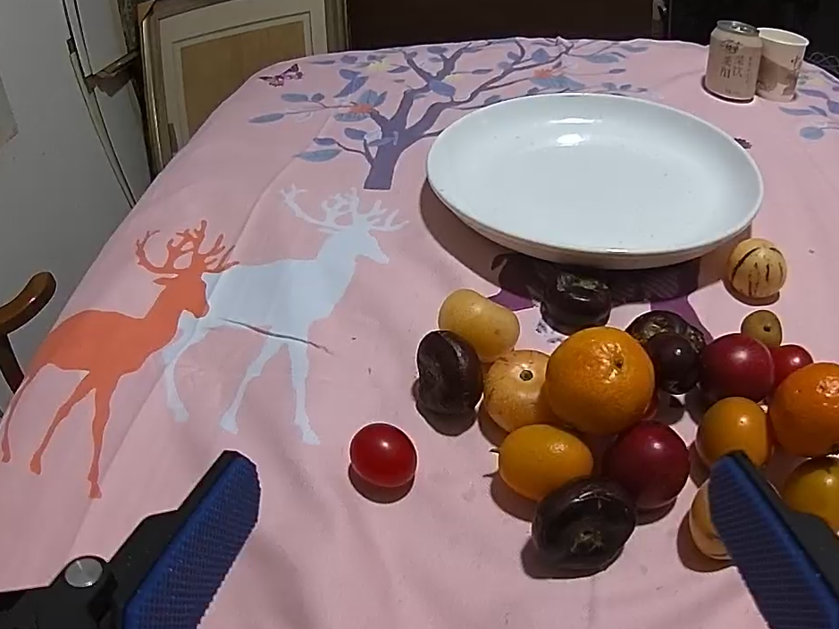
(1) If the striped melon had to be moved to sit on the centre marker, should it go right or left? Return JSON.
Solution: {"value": "left"}
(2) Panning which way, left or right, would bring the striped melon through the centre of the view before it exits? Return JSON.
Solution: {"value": "right"}
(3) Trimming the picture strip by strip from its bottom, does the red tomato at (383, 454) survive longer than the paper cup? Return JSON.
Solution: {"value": "no"}
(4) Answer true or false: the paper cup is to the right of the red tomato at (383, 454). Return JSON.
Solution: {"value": "true"}
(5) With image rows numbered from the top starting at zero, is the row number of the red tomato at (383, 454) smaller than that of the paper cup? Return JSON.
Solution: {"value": "no"}
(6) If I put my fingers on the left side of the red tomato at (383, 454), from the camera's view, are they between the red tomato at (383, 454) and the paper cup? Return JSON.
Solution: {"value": "no"}
